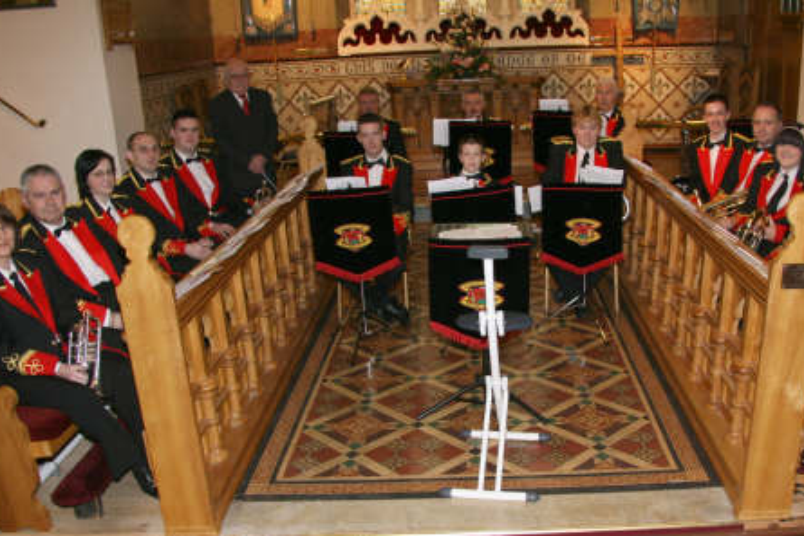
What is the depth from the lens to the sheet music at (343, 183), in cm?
520.3
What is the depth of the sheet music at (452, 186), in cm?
517.6
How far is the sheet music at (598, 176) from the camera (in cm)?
514.1
